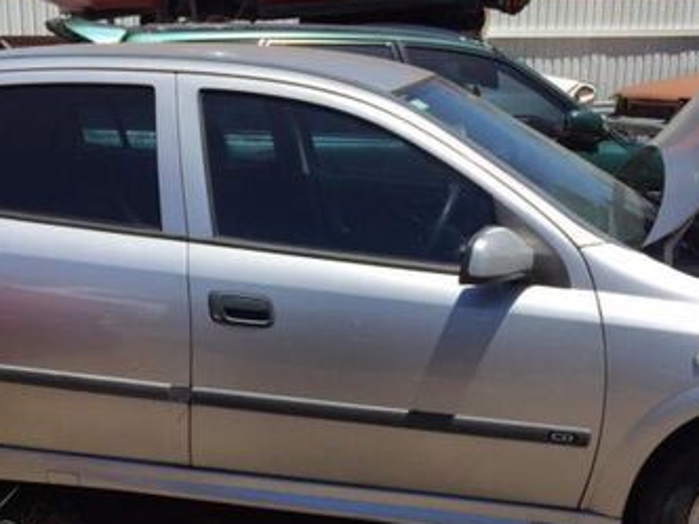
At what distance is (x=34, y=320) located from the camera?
3610 mm

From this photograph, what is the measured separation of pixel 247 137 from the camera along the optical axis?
145 inches

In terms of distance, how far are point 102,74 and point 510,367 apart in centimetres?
159

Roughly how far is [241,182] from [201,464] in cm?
88

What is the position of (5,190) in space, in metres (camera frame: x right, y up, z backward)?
(-1.09, 0.23, -3.75)

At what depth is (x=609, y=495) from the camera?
342cm

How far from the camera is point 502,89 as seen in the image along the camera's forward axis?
7.00 meters

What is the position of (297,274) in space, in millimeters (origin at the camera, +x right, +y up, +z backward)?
(-150, -37, -3468)

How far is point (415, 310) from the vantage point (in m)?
3.39

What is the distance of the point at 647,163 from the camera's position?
4.59 metres

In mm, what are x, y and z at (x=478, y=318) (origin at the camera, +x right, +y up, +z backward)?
(363, -161, -3371)

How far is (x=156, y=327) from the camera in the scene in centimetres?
353

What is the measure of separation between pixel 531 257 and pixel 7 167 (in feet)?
5.49

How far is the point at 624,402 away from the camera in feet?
11.0

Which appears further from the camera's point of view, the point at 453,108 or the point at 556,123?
the point at 556,123

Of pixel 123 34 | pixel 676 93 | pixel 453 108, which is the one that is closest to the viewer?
pixel 453 108

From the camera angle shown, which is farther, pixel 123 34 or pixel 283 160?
pixel 123 34

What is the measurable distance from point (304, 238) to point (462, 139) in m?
0.55

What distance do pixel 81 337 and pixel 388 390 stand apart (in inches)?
37.5

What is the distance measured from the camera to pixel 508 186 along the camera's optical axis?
3.50m

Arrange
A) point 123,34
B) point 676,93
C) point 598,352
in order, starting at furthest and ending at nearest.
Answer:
1. point 676,93
2. point 123,34
3. point 598,352

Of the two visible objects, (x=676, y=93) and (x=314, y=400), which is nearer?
(x=314, y=400)

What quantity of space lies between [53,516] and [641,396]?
2.07 m
